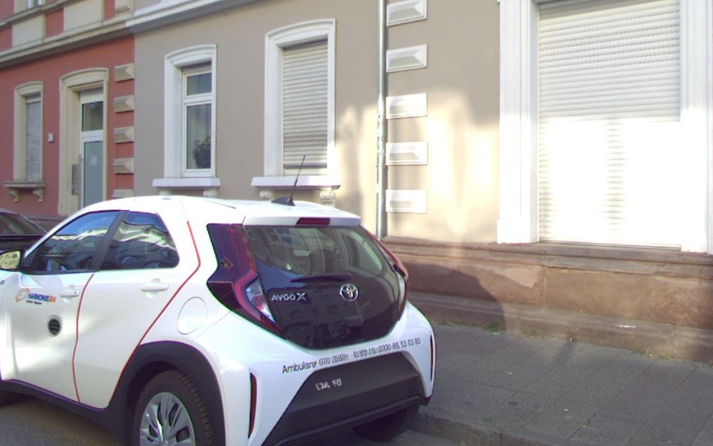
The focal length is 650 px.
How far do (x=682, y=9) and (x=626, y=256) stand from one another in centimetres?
225

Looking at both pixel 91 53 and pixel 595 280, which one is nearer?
pixel 595 280

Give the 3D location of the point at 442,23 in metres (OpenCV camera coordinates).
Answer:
(0.94, -2.13, 7.01)

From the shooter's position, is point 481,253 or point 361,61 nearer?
point 481,253

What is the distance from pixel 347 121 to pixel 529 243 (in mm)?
2862

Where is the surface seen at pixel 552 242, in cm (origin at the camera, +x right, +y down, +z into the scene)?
(199, 18, 663)

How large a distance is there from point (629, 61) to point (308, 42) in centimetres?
428

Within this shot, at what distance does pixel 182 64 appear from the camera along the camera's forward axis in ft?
34.0

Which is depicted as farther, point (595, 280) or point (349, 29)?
point (349, 29)

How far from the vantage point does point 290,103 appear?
9062mm

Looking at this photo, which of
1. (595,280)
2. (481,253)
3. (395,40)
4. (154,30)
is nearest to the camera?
(595,280)

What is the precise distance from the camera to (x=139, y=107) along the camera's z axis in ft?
36.3

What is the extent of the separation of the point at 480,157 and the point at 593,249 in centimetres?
143

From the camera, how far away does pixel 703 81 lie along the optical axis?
17.9 feet

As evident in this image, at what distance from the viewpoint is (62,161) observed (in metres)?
12.8

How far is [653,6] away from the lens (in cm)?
593

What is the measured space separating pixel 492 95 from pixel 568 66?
0.79 meters

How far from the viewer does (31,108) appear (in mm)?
13924

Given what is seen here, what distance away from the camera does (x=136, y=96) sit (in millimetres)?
11176

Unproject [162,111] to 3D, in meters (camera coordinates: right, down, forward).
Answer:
(-3.19, -1.79, 10.62)

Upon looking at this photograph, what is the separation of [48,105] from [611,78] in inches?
438

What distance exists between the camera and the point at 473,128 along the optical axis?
22.4ft

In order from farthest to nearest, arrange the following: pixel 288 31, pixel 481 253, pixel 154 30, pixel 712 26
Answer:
pixel 154 30 → pixel 288 31 → pixel 481 253 → pixel 712 26
